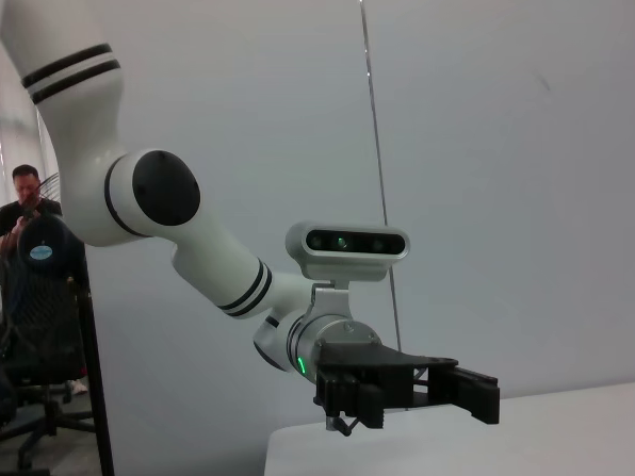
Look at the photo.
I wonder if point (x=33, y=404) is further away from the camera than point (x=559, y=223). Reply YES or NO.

YES

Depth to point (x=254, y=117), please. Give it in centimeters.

87.0

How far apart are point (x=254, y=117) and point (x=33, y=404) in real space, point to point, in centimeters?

233.7

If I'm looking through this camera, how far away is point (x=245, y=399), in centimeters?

88.8

